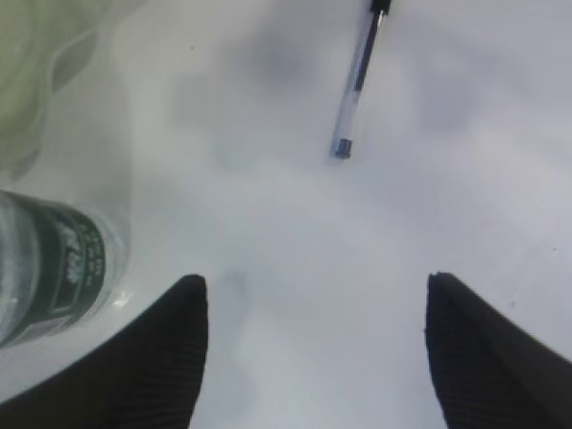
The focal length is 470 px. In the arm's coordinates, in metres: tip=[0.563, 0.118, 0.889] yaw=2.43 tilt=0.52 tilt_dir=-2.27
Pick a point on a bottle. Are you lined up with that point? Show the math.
Bottle: pixel (62, 258)
Spot straight below the gripper: (314, 281)
Error right in the image ≈ -0.093 m
Error up in the image ≈ 0.012 m
Image right, in the arm's axes = (cos(yaw), sin(yaw)) = (cos(2.43), sin(2.43)) = (-0.757, 0.653)
Image up, in the arm's axes = (-sin(yaw), cos(yaw)) = (-0.653, -0.757)
Move = error right × image right + error up × image up = -0.093 × (-0.757, 0.653) + 0.012 × (-0.653, -0.757) = (0.063, -0.070) m
New position = tip + move = (0.563, 0.118) + (0.063, -0.070) = (0.626, 0.048) m
Length of the move = √(0.063² + (-0.070)²) = 0.094 m
Lined up (within 0.02 m)? 0.094 ≥ 0.02, so no
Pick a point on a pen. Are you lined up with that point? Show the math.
Pen: pixel (346, 112)
Spot straight below the gripper: (314, 281)
Error right in the image ≈ 0.017 m
Error up in the image ≈ 0.090 m
Image right, in the arm's axes = (cos(yaw), sin(yaw)) = (cos(2.43), sin(2.43)) = (-0.757, 0.653)
Image up, in the arm's axes = (-sin(yaw), cos(yaw)) = (-0.653, -0.757)
Move = error right × image right + error up × image up = 0.017 × (-0.757, 0.653) + 0.090 × (-0.653, -0.757) = (-0.072, -0.057) m
New position = tip + move = (0.563, 0.118) + (-0.072, -0.057) = (0.491, 0.061) m
Length of the move = √((-0.072)² + (-0.057)²) = 0.092 m
Lined up (within 0.02 m)? 0.092 ≥ 0.02, so no
